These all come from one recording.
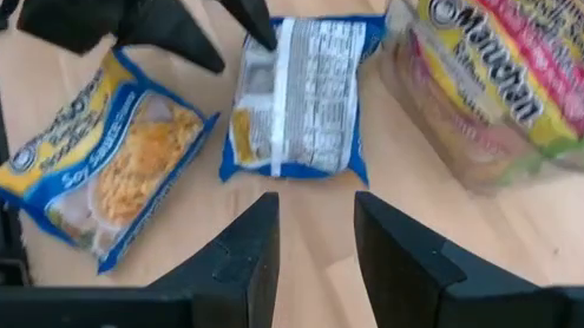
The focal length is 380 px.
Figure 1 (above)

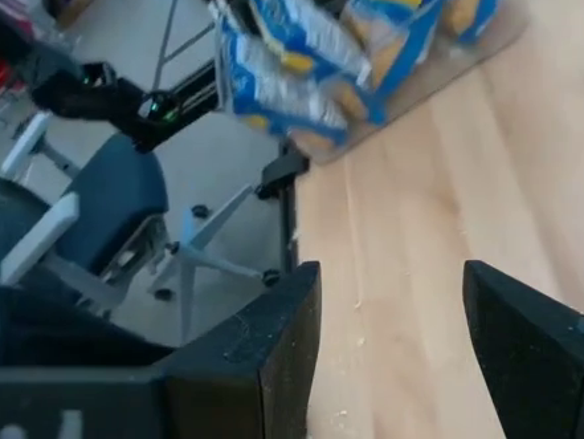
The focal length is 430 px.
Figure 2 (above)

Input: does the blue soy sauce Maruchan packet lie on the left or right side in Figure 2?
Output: Right.
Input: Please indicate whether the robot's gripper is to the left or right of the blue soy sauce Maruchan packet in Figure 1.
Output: Right.
